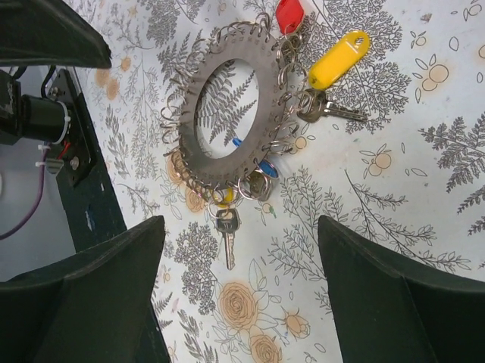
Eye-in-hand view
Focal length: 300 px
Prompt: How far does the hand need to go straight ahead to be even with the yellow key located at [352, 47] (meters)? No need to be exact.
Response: 0.13 m

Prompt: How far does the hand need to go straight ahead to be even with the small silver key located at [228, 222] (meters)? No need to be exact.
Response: 0.06 m

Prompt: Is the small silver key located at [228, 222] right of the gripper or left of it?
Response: left

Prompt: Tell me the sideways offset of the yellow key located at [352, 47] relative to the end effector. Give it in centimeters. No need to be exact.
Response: right 8 cm

